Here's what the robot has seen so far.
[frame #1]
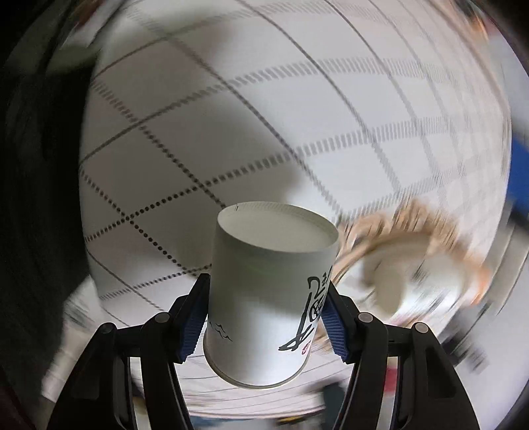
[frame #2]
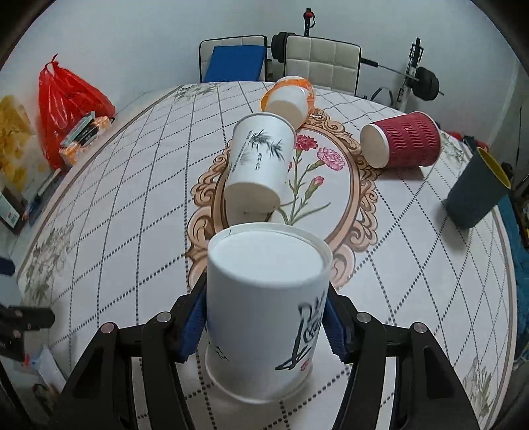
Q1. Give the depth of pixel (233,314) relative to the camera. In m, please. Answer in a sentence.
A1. Its depth is about 0.079 m.

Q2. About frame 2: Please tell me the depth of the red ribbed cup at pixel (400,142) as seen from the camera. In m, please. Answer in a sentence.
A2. The camera is 0.203 m from the red ribbed cup at pixel (400,142).

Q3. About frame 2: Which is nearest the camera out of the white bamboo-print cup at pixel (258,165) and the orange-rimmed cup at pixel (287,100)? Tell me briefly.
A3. The white bamboo-print cup, I think.

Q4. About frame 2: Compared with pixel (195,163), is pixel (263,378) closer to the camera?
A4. Yes

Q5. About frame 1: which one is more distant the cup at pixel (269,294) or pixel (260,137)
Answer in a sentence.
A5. Pixel (260,137) is the farther one.

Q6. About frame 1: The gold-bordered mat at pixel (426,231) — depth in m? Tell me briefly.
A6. Depth: 0.167 m.

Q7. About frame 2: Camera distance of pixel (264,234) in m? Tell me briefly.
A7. Approximately 0.108 m.

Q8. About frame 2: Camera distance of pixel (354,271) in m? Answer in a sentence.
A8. I'd say 0.177 m.

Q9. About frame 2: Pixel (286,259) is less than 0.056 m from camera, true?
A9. No

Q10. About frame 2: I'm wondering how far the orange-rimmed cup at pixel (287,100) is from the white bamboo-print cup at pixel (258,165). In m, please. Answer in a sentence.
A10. It's about 0.151 m.

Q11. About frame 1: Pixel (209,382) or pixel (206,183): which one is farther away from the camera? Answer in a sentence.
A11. I'd go with pixel (209,382).

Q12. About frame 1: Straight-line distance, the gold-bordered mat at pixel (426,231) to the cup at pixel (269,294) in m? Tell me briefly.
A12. 0.198 m

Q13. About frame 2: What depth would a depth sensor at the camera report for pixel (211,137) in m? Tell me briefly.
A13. Approximately 0.305 m.

